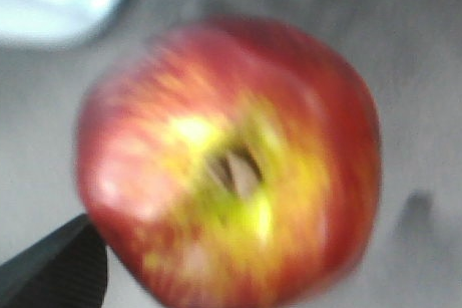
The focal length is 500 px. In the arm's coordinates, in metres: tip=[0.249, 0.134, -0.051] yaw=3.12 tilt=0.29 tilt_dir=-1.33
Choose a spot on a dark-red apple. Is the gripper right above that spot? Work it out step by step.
Dark-red apple: at (229, 167)
Going straight down, the gripper lands at: (286, 252)
Error right in the image ≈ -0.012 m
Error up in the image ≈ 0.024 m
Image right, in the arm's axes = (cos(yaw), sin(yaw)) = (cos(3.12), sin(3.12)) = (-1.000, 0.022)
Image up, in the arm's axes = (-sin(yaw), cos(yaw)) = (-0.022, -1.000)
Move = error right × image right + error up × image up = -0.012 × (-1.000, 0.022) + 0.024 × (-0.022, -1.000) = (0.011, -0.024) m
New position = tip + move = (0.249, 0.134) + (0.011, -0.024) = (0.260, 0.110) m
Distance to move = √(0.011² + (-0.024)²) = 0.026 m
Lined up (within 0.02 m)? 0.026 ≥ 0.02, so no
